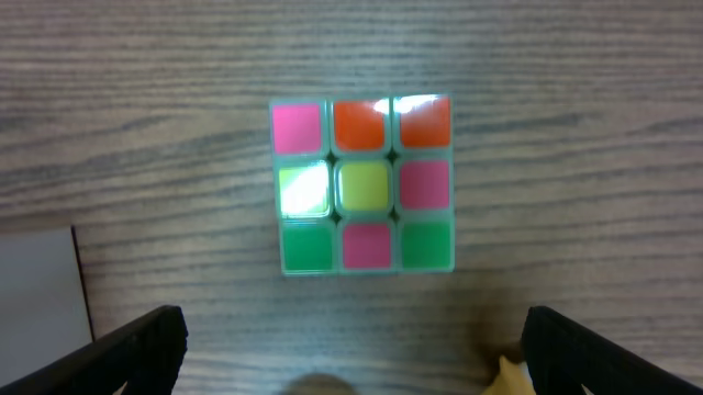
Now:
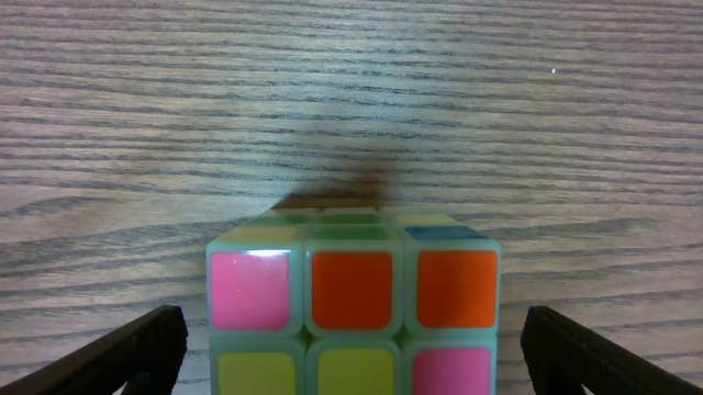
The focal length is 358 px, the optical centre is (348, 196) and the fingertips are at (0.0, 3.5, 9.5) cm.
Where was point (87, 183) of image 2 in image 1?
[169, 105]
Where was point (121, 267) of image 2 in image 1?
[196, 166]
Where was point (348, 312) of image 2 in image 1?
[357, 140]
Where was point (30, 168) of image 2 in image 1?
[129, 95]
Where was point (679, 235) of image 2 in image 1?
[621, 125]
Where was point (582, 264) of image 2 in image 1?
[543, 151]
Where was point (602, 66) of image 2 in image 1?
out of view
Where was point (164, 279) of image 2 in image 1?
[228, 173]
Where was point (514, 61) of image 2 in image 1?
out of view
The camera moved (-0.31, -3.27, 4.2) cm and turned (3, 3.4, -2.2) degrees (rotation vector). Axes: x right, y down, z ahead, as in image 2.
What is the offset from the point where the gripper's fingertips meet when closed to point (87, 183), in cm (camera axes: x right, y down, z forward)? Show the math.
Match in image 1: (169, 105)
Lens distortion: small
Corrected for the turn = (169, 105) rotated by (-3, -3.4, 2.2) degrees = (147, 115)
Parallax in y = 115 - 183 = -68 px
Pixels from centre = 115 - 196 = -81 px
Depth = (focal length · move down - pixels from centre · move ahead) / parallax = (358 · (-3.27) - (-81) · 4.2) / (-68) = (-1170.66 - (-340.2)) / (-68) = -830.46 / (-68) = 12.2 cm
Right of the camera = (x - centre x) · depth / focal length = (87 - 348) · 12.2 / 358 = -8.9 cm
Down from the camera = (y - centre y) · depth / focal length = (183 - 196) · 12.2 / 358 = -0.4 cm
Offset = (right, down, depth) - fingertips = (-8.9, -0.4, 12.2) - (0.0, 3.5, 9.5) = (-8.9, -3.9, 2.7) cm
Is that point where the fingertips would close? no
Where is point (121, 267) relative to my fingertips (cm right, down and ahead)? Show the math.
Match in image 1: (196, 166)
Lens distortion: small
Corrected for the turn = (196, 166) rotated by (-3, -3.4, 2.2) degrees = (172, 178)
Parallax in y = 178 - 267 = -89 px
Pixels from centre = 178 - 196 = -18 px
Depth = (focal length · move down - pixels from centre · move ahead) / parallax = (358 · (-3.27) - (-18) · 4.2) / (-89) = (-1170.66 - (-75.6)) / (-89) = -1095.06 / (-89) = 12.3 cm
Right of the camera = (x - centre x) · depth / focal length = (121 - 348) · 12.3 / 358 = -7.8 cm
Down from the camera = (y - centre y) · depth / focal length = (267 - 196) · 12.3 / 358 = 2.4 cm
Offset = (right, down, depth) - fingertips = (-7.8, 2.4, 12.3) - (0.0, 3.5, 9.5) = (-7.8, -1.1, 2.8) cm
Is that point where the fingertips would close? no
